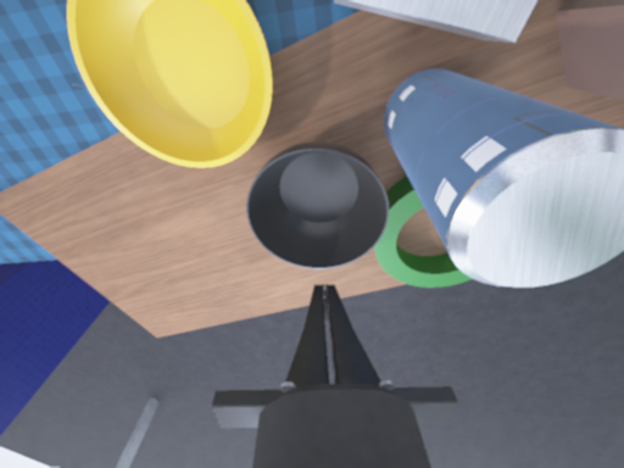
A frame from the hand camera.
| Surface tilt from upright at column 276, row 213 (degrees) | 35 |
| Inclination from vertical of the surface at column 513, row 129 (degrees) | 0 |
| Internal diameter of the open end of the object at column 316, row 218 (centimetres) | 9 |
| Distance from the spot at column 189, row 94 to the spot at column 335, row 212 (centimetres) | 13 |
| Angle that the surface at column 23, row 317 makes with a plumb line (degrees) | 0 |
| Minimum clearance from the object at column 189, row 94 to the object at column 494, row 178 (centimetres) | 7 |
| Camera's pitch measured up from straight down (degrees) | 37 |
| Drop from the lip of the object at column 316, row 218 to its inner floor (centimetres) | 4 |
